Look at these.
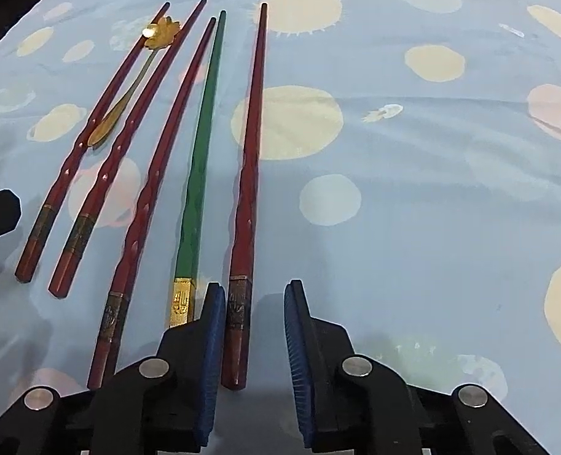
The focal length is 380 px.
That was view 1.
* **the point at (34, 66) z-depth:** 252 millimeters
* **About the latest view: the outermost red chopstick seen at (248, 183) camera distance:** 159 millimeters
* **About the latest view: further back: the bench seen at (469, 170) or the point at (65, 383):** the bench seen at (469, 170)
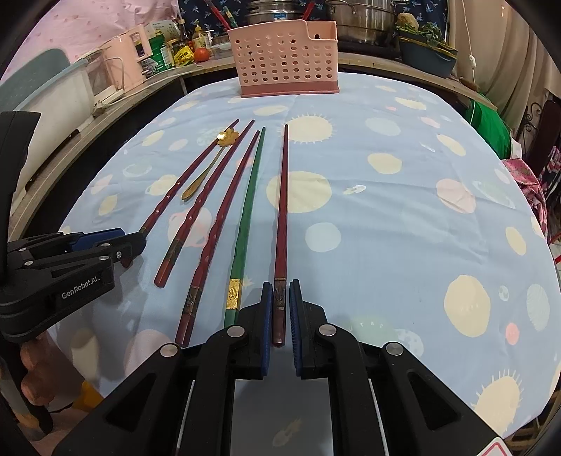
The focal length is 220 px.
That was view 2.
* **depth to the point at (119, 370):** 99 millimeters
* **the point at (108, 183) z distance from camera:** 239 millimeters
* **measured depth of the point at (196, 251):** 152 millimeters
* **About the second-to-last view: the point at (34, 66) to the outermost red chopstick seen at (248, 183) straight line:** 244 millimeters
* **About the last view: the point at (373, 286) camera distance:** 122 millimeters
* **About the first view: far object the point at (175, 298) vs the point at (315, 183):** the point at (315, 183)
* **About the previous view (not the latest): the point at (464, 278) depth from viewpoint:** 127 millimeters
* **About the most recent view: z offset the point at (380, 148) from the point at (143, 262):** 51 millimeters
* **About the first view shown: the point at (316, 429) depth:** 66 millimeters
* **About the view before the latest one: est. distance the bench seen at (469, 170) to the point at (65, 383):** 188 millimeters
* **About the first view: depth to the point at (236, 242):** 146 millimeters
